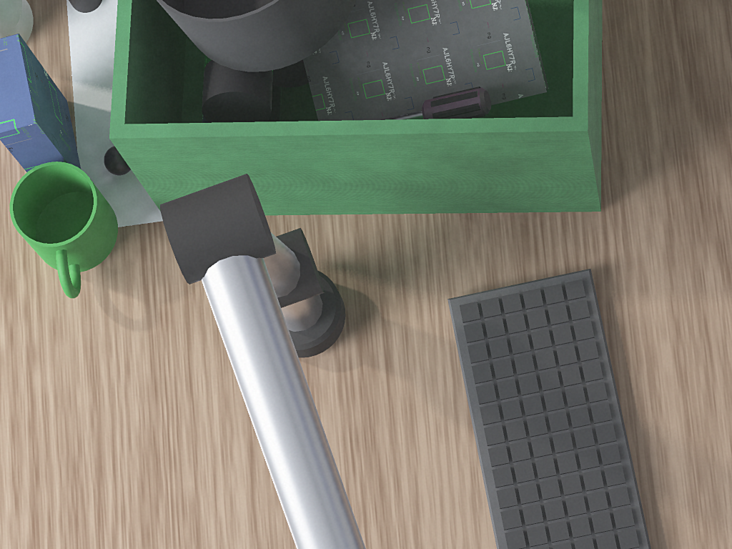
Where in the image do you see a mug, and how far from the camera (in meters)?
[64, 220], 2.396 meters

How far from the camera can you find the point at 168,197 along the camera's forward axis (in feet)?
7.653

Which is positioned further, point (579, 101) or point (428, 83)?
point (428, 83)

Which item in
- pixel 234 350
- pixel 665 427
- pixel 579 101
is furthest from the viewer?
pixel 665 427

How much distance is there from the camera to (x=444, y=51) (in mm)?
2274

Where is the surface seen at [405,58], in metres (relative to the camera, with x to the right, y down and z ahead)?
(0.035, -0.190, 2.280)

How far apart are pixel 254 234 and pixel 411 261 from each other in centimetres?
58.7

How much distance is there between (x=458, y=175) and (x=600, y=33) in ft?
0.713

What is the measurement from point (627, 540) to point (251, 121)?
1.594ft

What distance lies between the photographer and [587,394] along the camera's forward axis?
2274 millimetres

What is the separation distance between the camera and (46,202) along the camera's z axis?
7.869 ft

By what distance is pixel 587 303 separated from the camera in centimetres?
229.7

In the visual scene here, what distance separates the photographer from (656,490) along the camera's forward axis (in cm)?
225.7

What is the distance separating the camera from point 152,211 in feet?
7.846

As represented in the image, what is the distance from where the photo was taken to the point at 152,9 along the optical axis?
7.517ft

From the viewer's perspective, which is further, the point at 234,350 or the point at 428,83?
the point at 428,83

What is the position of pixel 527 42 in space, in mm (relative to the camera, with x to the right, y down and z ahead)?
(140, -202, 2263)

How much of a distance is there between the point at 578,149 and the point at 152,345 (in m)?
0.448

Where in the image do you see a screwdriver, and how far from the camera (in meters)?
[453, 106], 2.249 meters
